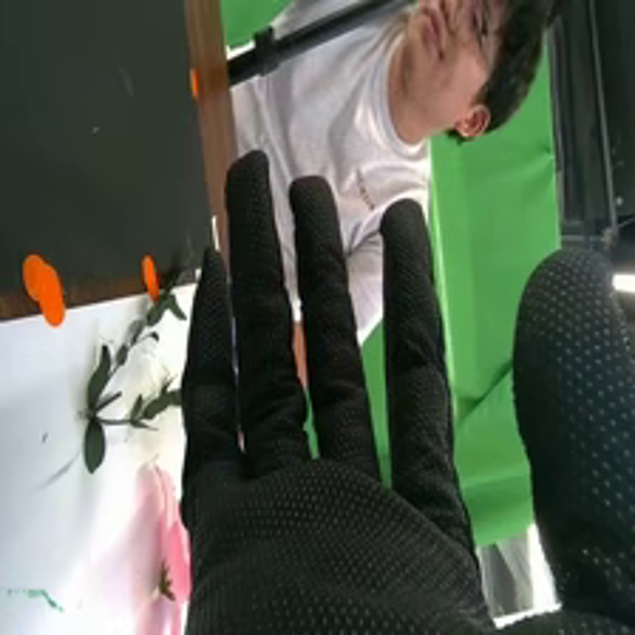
**Question:** distance camera the pink flower at pixel <168, 545>
Tell me briefly.
**Answer:** 20.9 centimetres from the camera.

**Question:** Give an estimate of the distance between the pink flower at pixel <168, 545> and the spot at pixel <151, 233>. Answer in a sentence.
**Answer:** The distance is about 12.6 centimetres.

**Question:** Depth reading at the spot at pixel <508, 290>? Answer in a sentence.
**Answer:** It's about 133.7 centimetres away.

